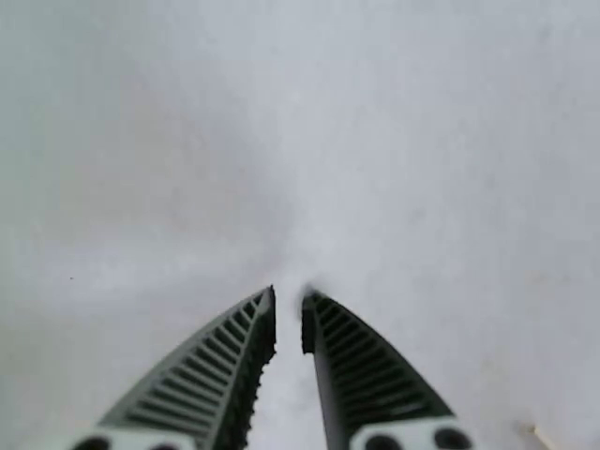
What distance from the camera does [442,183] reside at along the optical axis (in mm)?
141

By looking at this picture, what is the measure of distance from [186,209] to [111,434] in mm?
77

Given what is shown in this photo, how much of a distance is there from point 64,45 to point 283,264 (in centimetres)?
9.8

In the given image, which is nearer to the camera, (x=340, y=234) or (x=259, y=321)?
(x=259, y=321)

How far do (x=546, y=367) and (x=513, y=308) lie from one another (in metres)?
0.025

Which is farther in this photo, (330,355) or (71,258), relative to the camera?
(71,258)

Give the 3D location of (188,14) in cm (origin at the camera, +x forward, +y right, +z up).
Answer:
(13.3, -3.5, 6.6)

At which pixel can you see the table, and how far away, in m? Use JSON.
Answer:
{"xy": [394, 131], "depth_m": 0.139}

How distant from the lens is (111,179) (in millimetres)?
138

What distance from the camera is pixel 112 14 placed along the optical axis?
13.2 centimetres

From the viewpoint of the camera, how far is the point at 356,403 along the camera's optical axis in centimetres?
8.5

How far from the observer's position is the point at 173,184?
138 mm

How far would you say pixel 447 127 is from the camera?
0.139m

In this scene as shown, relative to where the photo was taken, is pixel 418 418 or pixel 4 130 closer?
pixel 418 418

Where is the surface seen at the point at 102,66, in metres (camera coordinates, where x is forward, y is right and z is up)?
(0.134, -0.062, 0.050)

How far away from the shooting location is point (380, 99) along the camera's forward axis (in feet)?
0.451

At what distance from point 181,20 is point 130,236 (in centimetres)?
7.1

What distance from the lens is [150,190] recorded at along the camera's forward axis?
138 millimetres
